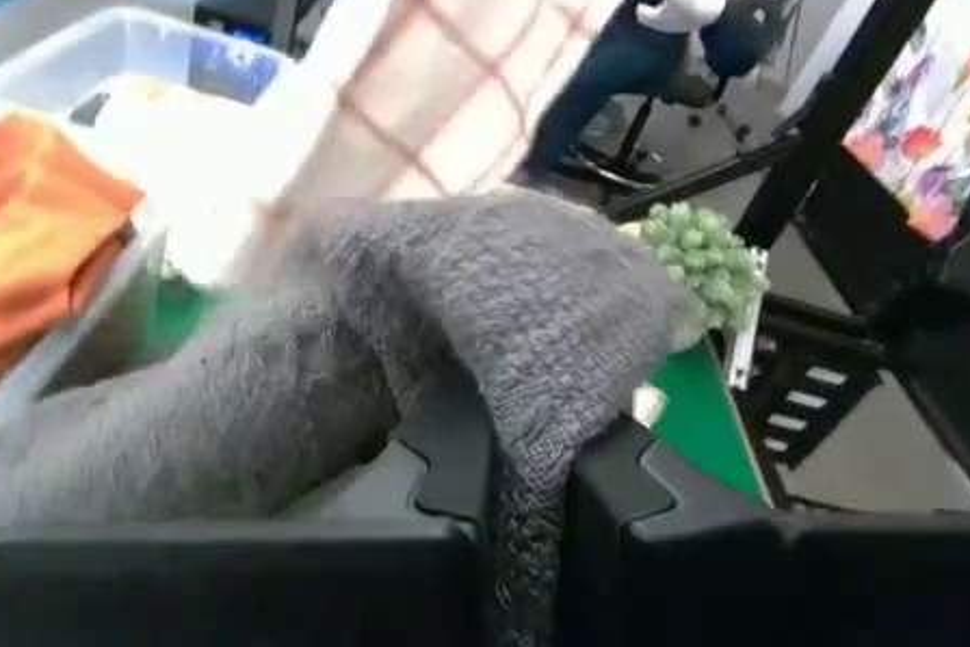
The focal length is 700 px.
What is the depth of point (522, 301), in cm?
9.1
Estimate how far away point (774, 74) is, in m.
4.130
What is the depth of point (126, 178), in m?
0.485
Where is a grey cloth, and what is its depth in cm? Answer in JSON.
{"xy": [494, 286], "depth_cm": 9.3}
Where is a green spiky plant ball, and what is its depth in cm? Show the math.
Location: (691, 239)
Edges: (674, 203), (738, 326)
Size in pixels = √((738 − 674)² + (326 − 203)²) = 139 px
Physical size ≈ 16.3 cm
Depth = focal length × physical size / size in pixels = 700 × 16.3 / 139 = 82.1 cm
